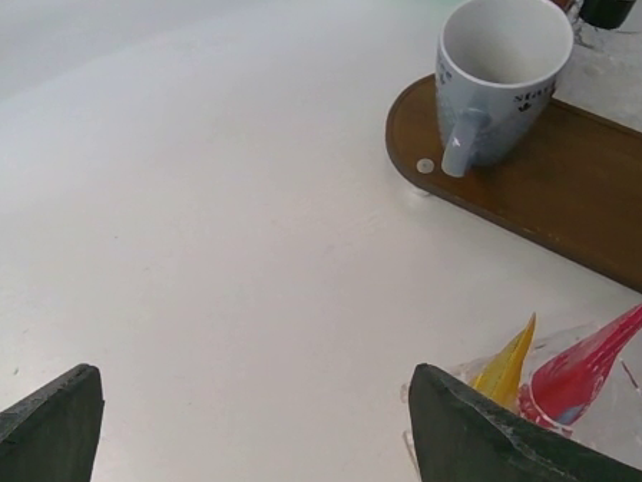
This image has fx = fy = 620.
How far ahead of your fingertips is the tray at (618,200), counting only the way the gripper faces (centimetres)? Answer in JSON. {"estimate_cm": 20.8}
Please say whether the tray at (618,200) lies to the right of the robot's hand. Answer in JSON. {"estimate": true}
